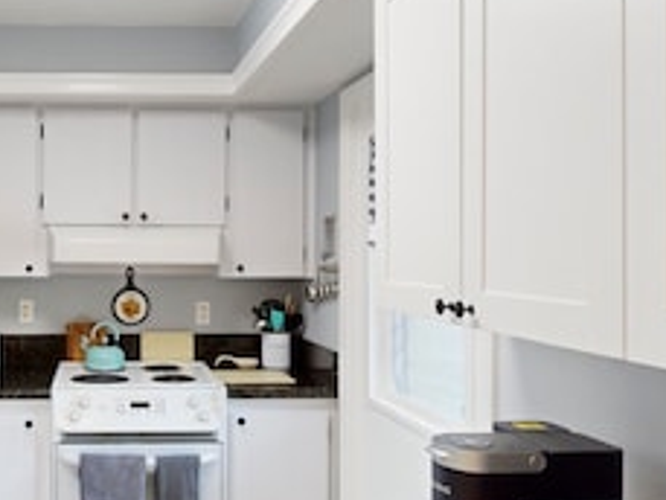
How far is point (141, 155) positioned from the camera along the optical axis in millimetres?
3481

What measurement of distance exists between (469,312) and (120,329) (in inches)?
98.4

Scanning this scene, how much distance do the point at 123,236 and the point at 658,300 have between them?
8.76ft

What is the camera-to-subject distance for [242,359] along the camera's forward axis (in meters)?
3.85

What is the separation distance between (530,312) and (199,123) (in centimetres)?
248

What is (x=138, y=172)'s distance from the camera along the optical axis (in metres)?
3.48

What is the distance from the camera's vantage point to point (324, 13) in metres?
2.31

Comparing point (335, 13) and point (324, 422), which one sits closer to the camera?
point (335, 13)

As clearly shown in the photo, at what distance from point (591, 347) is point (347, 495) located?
230cm

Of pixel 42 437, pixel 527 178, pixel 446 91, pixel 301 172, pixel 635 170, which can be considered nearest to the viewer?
pixel 635 170

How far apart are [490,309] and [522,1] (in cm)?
52

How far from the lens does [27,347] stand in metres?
3.58

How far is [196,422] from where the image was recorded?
10.4 ft

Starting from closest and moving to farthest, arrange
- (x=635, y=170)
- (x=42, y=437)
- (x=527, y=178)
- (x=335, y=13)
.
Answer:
(x=635, y=170) < (x=527, y=178) < (x=335, y=13) < (x=42, y=437)

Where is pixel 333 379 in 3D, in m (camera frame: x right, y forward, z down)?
(-0.04, 3.54, 0.57)

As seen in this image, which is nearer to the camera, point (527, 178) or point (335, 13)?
point (527, 178)

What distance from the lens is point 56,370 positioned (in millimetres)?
3446

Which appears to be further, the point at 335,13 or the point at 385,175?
the point at 335,13

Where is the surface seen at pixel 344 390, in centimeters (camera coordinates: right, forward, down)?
(1, 336, 58)

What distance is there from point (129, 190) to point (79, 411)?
3.40ft

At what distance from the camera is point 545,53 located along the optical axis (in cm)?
133

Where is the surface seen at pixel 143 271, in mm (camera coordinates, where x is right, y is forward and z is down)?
(-936, 3731, 109)

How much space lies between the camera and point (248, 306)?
3932 mm
